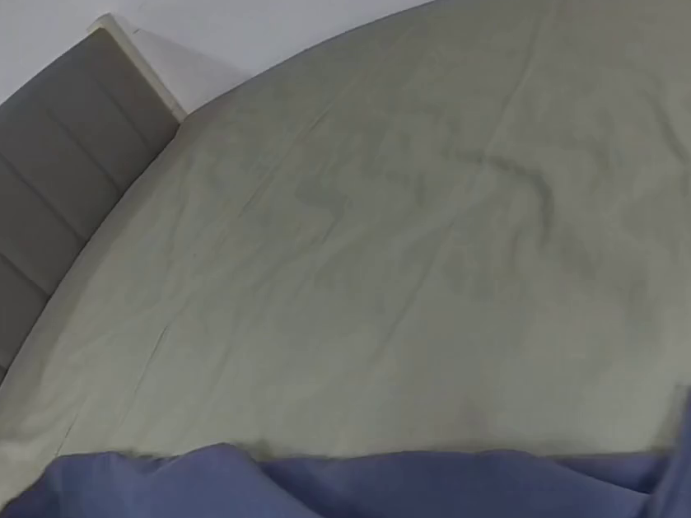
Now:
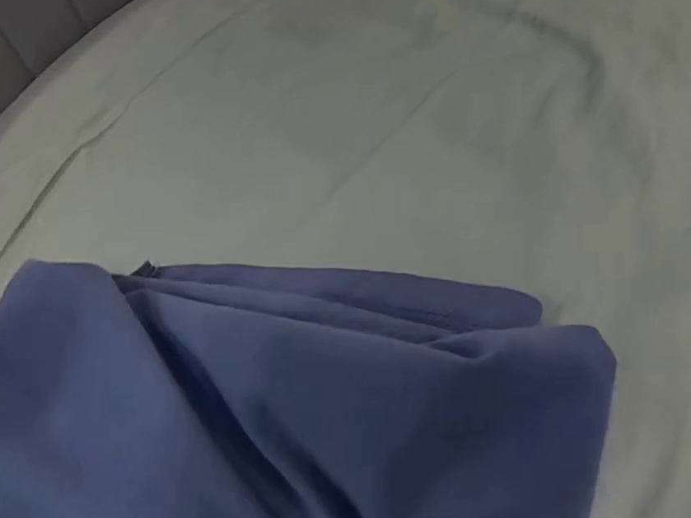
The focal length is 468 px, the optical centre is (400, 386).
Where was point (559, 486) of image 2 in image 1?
[551, 507]
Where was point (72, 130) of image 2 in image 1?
[155, 300]
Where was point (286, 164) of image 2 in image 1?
[347, 326]
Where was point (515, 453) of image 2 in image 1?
[521, 493]
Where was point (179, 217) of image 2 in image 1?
[279, 374]
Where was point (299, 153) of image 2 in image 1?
[354, 316]
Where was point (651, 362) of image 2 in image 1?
[600, 421]
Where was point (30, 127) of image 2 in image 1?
[107, 294]
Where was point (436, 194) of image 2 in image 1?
[452, 336]
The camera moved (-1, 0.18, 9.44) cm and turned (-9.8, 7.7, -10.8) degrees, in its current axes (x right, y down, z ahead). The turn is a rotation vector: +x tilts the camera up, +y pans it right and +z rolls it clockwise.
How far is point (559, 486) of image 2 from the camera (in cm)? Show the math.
In image 1: (551, 507)
Lens distortion: too large to triangulate
Depth ≈ 11.6 cm
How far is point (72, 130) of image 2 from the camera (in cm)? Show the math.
In image 1: (155, 300)
Lens distortion: too large to triangulate
Depth ≈ 30.6 cm
